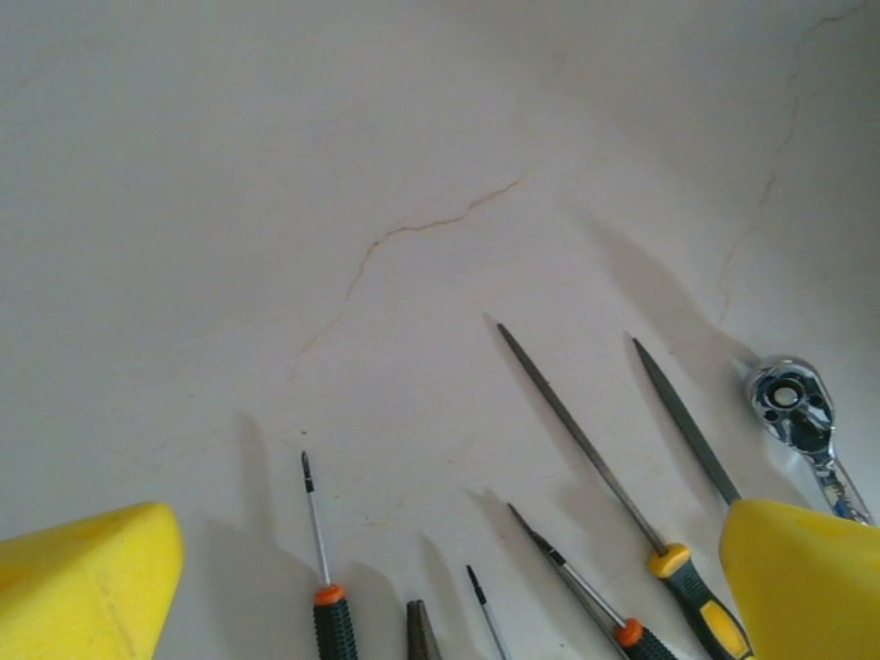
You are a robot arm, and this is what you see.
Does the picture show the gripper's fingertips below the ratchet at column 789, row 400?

Yes

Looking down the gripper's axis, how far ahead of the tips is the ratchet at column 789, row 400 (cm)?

11.4 centimeters

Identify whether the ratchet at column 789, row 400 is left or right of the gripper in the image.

Right

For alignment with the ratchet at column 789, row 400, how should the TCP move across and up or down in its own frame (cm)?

Right 13.8 centimeters / down 4.8 centimeters

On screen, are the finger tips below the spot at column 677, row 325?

Yes

